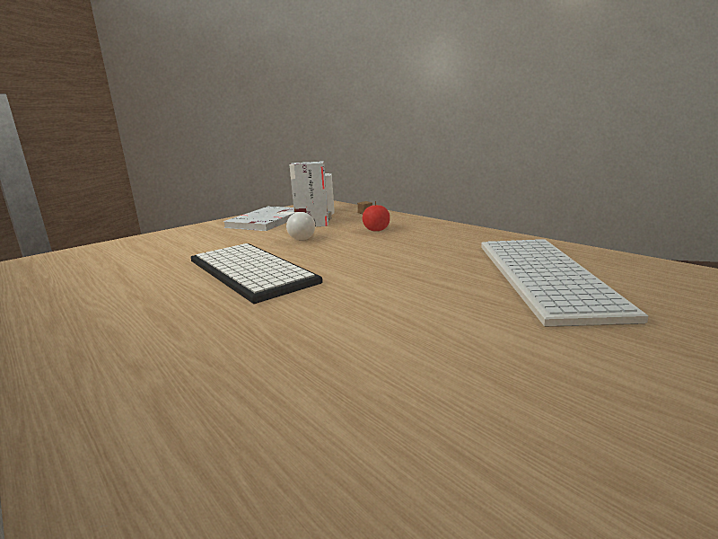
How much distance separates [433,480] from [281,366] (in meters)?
0.231

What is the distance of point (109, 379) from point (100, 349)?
9.2 centimetres

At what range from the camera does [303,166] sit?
1111 mm

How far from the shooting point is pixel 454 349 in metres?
0.537

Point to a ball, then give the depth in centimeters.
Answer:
(301, 225), 100.1 centimeters

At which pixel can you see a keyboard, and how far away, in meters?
(255, 272), 0.789 meters

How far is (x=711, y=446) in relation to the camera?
1.207 ft

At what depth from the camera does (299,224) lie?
1000 mm

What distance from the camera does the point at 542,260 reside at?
0.771m

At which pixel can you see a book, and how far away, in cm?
(261,218), 120.5 cm

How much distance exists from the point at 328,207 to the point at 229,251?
0.425 metres

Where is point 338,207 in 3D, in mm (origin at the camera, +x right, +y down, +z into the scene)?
(-64, -196, 1398)

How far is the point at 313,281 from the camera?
756mm

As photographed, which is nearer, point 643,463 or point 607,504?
point 607,504

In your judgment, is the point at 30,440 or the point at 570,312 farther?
the point at 570,312

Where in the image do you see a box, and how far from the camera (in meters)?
(310, 190), 1.131 meters

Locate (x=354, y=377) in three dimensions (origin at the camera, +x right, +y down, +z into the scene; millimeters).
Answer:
(-4, 119, 489)

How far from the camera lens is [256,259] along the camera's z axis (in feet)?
2.837

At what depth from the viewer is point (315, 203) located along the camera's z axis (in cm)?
114.2

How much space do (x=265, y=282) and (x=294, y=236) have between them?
29.3 cm

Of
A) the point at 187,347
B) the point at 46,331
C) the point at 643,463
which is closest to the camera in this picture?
the point at 643,463
